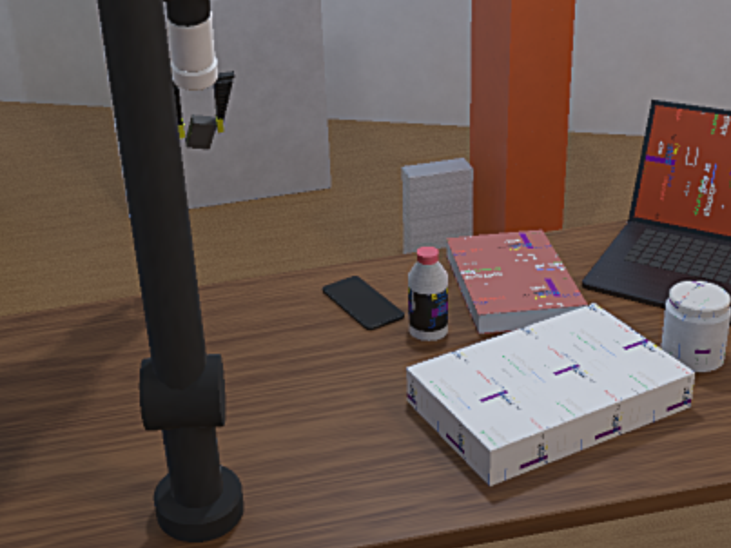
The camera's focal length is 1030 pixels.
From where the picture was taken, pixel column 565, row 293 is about 1.6 m away.
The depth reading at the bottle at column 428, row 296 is 1.5 m.
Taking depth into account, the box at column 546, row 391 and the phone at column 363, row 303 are 0.4 m apart.
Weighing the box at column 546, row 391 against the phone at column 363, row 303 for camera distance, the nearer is the box.
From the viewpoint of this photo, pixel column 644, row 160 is 1.8 m away.
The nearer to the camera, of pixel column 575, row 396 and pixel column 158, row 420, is pixel column 158, row 420.
